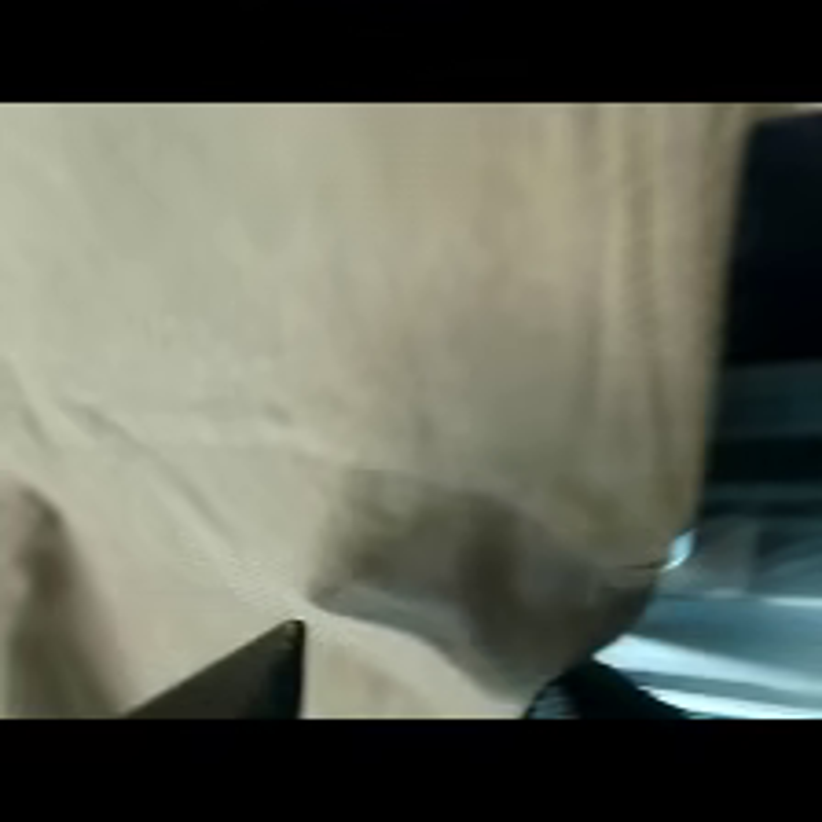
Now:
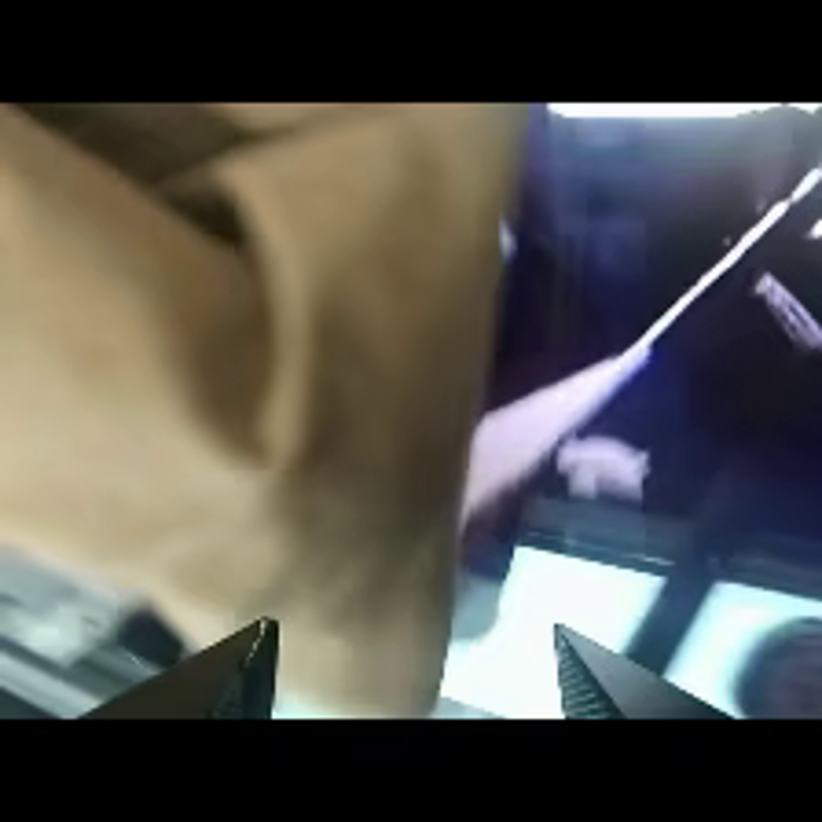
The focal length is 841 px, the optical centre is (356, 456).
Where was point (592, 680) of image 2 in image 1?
on the gripper
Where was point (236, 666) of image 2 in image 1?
on the gripper
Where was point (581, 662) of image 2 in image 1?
on the gripper
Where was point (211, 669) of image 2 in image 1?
on the gripper
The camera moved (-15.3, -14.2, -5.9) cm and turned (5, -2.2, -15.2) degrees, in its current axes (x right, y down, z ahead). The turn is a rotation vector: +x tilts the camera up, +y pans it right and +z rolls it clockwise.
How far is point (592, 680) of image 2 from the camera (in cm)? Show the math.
Match in image 1: it moves with the camera, so can't triangulate
Depth by eye ≈ 16.3 cm
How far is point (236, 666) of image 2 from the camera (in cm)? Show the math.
Match in image 1: it moves with the camera, so can't triangulate
Depth by eye ≈ 16.6 cm
